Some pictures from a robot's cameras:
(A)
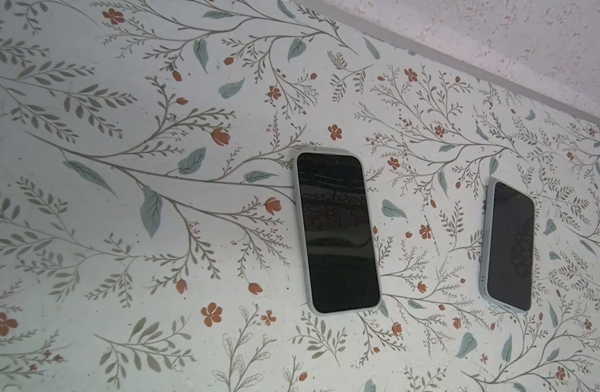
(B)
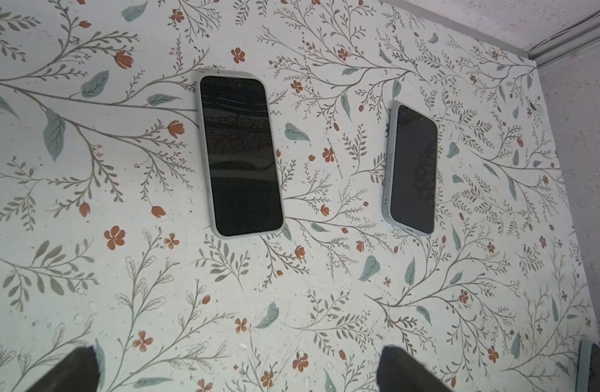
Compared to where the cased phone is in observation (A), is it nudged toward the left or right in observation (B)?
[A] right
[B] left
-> [B] left
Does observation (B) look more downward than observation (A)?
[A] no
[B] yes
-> [B] yes
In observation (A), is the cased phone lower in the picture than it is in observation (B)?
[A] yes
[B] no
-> [A] yes
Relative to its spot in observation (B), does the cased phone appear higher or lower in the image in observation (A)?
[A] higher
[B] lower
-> [B] lower
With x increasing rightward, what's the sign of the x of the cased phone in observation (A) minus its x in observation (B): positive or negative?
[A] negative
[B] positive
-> [B] positive
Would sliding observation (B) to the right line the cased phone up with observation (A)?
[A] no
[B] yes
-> [B] yes
